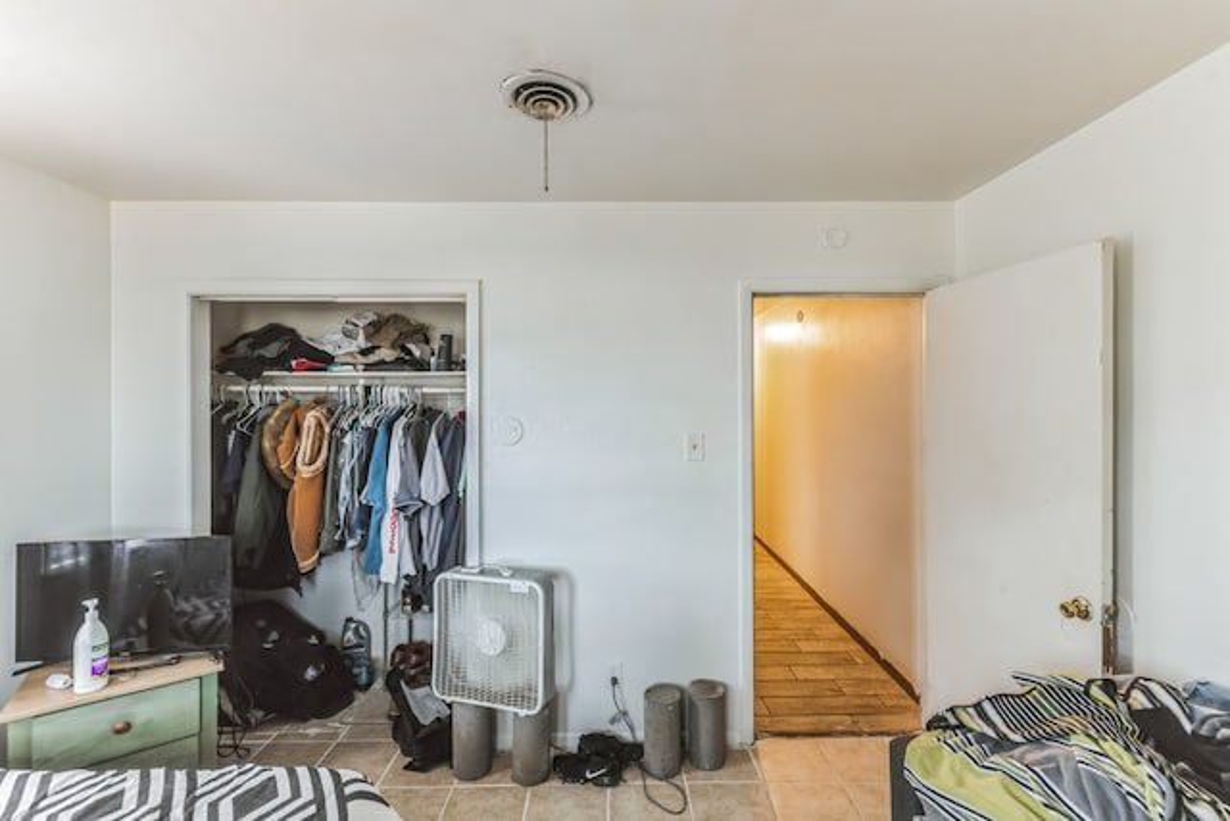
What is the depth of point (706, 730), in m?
2.314
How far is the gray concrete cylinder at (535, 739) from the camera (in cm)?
225.6
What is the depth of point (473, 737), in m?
2.301
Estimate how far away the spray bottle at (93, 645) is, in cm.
187.6
